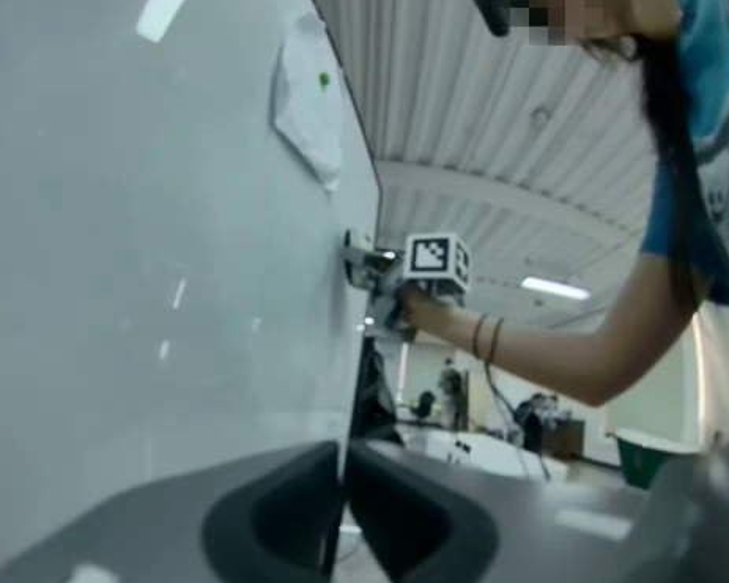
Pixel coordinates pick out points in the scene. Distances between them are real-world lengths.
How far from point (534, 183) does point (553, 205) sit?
0.36m

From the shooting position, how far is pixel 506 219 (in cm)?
285.8

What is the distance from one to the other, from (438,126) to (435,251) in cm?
217.7

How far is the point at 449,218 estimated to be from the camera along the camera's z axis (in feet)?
9.94

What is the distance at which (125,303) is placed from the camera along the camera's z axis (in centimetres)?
12.4

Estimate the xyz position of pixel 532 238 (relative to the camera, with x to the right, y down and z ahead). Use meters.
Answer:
(2.401, -0.799, 3.062)

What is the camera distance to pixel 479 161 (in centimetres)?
214.5

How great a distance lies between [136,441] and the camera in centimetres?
11.4

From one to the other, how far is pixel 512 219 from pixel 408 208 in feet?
4.47

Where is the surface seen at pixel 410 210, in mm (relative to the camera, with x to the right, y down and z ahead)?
(583, -1035, 2984)

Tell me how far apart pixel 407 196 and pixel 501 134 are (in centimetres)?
121.2

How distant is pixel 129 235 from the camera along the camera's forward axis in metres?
0.13

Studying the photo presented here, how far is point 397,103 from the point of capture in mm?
1712

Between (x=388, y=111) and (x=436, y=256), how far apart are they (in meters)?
2.10

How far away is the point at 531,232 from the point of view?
295.2cm

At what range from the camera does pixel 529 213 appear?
7.575ft

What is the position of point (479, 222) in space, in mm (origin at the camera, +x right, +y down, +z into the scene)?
(1525, -929, 3022)
